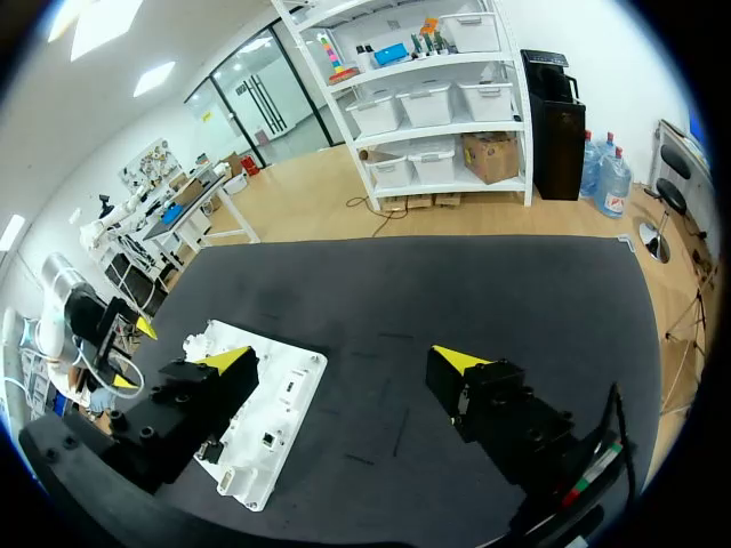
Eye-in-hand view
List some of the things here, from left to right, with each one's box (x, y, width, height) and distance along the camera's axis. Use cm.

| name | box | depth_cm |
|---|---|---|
| cardboard box | [169, 174, 19, 17] | 265.2 |
| cardboard box | [174, 179, 30, 27] | 152.0 |
| white plastic panel | [184, 321, 144, 190] | 24.3 |
| cardboard box | [223, 153, 20, 25] | 330.7 |
| white storage bin | [346, 90, 57, 46] | 115.8 |
| white metal shelf | [353, 112, 172, 36] | 101.1 |
| white storage bin | [364, 148, 51, 40] | 145.6 |
| white metal shelf | [375, 166, 152, 33] | 131.6 |
| cardboard box | [380, 196, 27, 16] | 168.1 |
| white storage bin | [396, 80, 56, 48] | 99.1 |
| white storage bin | [408, 138, 48, 47] | 129.8 |
| cardboard box | [408, 194, 25, 15] | 152.6 |
| cardboard box | [435, 193, 26, 14] | 141.5 |
| white storage bin | [458, 82, 55, 40] | 83.1 |
| cardboard box | [463, 132, 56, 52] | 107.8 |

